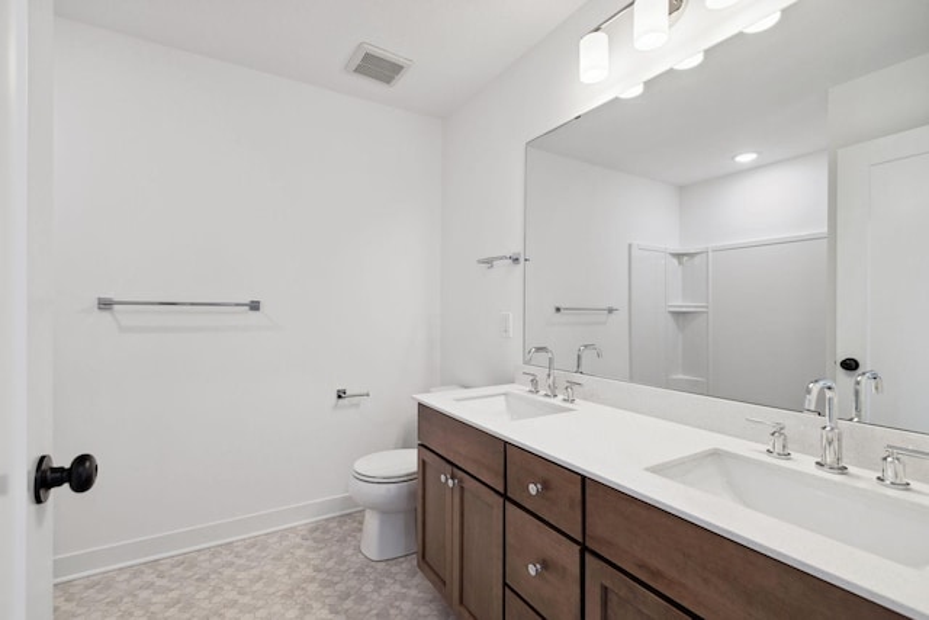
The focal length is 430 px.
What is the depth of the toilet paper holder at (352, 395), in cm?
252.7
